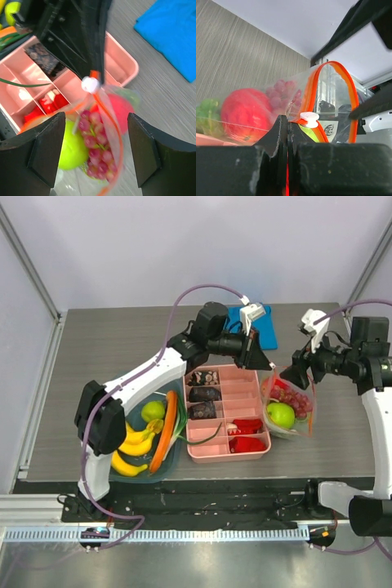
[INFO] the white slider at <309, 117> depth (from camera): 5.2 in
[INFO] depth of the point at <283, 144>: 3.2 in
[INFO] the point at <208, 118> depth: 9.1 in
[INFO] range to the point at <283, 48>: 22.1 in
